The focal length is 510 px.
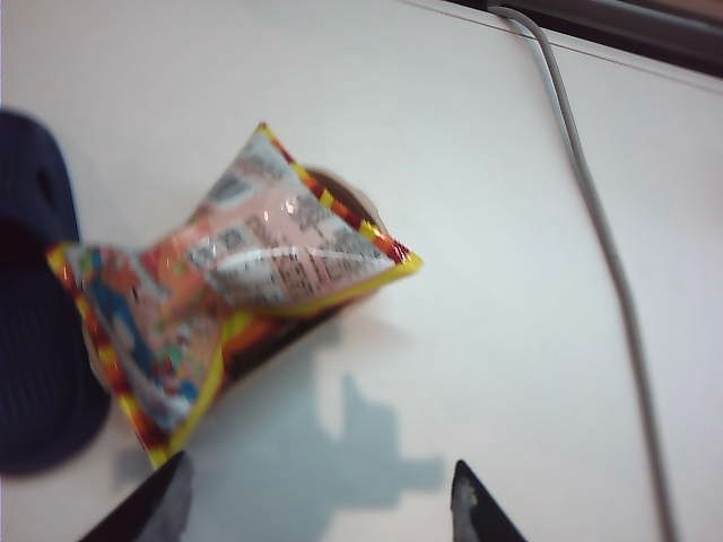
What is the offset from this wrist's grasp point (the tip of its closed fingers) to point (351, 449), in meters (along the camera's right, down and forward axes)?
(-0.001, 0.078, 0.232)

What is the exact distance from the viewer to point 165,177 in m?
0.40

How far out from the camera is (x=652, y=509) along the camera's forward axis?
317 millimetres

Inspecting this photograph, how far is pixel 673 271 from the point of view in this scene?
371mm

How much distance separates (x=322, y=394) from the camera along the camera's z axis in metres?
0.34

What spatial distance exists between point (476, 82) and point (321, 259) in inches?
9.79

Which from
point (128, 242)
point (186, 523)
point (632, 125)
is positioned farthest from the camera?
point (632, 125)

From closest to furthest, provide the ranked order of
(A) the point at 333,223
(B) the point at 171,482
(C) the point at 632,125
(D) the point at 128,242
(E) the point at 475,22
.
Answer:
(B) the point at 171,482, (A) the point at 333,223, (D) the point at 128,242, (C) the point at 632,125, (E) the point at 475,22

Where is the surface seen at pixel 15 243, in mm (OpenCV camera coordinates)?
(-242, -18, 353)

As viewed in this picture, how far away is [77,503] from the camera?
0.32 meters

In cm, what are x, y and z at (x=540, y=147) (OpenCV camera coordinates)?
(13.7, -9.7, 40.9)

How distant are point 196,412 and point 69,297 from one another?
5.36 inches

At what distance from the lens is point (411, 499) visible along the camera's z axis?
0.32 m

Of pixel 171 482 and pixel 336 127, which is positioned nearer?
pixel 171 482

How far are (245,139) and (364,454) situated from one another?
25.6 cm

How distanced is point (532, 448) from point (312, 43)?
367 mm

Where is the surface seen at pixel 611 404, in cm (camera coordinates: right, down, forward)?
(16.0, 8.9, 33.9)

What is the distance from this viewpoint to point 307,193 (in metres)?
0.28

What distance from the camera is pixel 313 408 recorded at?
0.34m

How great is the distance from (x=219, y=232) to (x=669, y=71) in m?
0.40

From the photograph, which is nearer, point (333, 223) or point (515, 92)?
point (333, 223)

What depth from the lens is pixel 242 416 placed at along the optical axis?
33.5cm

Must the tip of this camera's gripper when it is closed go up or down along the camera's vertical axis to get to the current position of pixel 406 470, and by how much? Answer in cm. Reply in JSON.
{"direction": "down", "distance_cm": 8.9}

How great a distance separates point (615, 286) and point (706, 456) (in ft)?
0.40

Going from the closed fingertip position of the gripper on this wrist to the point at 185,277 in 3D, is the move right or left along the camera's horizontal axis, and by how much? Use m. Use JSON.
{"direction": "left", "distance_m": 0.077}

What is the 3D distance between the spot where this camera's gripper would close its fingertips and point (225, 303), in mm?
187

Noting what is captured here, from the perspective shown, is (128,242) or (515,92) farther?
(515,92)
